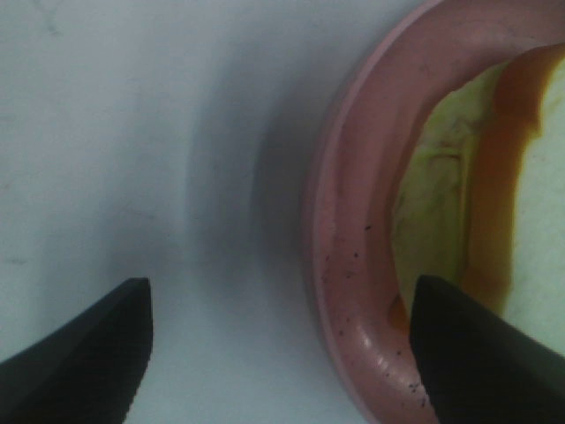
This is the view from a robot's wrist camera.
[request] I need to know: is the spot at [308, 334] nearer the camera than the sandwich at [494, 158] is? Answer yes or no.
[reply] no
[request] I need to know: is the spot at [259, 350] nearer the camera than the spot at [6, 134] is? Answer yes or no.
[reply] no
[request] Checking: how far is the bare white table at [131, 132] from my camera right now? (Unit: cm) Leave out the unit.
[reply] 15.8
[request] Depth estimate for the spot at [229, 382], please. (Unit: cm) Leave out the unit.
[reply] 17.7
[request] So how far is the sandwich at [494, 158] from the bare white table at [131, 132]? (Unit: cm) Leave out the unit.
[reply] 13.0
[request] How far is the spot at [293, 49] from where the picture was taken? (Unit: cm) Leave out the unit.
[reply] 17.8
